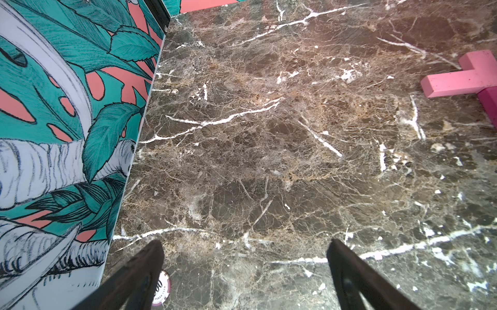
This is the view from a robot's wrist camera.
[request] In the left-right direction, how far is the poker chip seen at <163, 289> from the fingers?
[a] 115mm to the left
[b] 115mm to the right
[reply] [a] 115mm to the left
[request] How much farther forward along the gripper's pointing direction is the pink block seen at <440, 84> than the fingertips?
[a] 204mm
[b] 75mm
[c] 124mm
[reply] [a] 204mm
[request] what's the in-plane offset to the pink block seen at <440, 84> from the tool tip's line
[a] 287mm to the right, 54mm down
[b] 287mm to the left, 54mm up
[c] 287mm to the left, 54mm down
[d] 287mm to the right, 54mm up
[reply] [d] 287mm to the right, 54mm up
[request] Please report the up or down distance, in the wrist camera image, between the gripper's pointing line and the poker chip seen at <163, 289>.
[a] 189mm down
[b] 189mm up
[reply] [a] 189mm down
[request] Range to the poker chip seen at <163, 289>?
[a] 246mm
[b] 469mm
[reply] [a] 246mm
